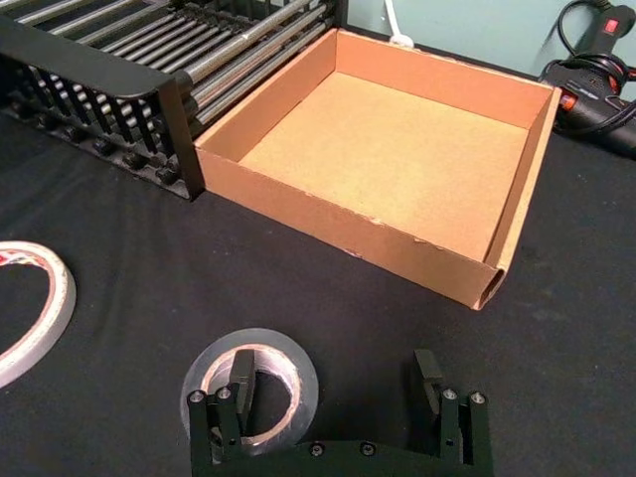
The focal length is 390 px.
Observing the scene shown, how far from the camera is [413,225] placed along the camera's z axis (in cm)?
26.4

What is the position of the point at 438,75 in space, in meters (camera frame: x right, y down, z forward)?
(0.105, -0.150, 0.344)

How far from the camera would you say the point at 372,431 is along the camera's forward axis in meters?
0.182

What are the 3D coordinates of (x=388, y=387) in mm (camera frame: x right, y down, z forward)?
(34, 71, 195)

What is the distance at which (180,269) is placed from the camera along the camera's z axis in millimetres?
237

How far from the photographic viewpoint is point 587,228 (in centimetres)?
26.7

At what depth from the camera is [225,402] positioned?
0.150 meters

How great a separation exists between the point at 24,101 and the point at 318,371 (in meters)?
0.320

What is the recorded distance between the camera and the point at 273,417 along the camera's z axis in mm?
185

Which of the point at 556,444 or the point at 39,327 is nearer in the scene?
the point at 556,444

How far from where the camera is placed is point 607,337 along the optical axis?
0.214m

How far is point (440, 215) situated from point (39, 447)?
10.11 inches

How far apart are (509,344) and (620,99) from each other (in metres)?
0.243

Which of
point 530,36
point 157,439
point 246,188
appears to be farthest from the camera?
point 530,36

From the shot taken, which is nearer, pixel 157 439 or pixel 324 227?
pixel 157 439

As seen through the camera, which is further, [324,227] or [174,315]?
[324,227]

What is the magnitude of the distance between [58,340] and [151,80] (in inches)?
5.85

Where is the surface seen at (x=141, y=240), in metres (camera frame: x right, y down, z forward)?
(-0.115, -0.002, 0.251)

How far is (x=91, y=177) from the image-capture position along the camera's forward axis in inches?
11.34

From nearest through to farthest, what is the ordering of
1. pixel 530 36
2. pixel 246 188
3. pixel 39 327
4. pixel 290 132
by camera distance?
pixel 39 327, pixel 246 188, pixel 290 132, pixel 530 36

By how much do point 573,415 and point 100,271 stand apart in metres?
0.269

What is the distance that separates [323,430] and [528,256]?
6.60 inches

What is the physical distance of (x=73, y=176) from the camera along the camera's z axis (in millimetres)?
289
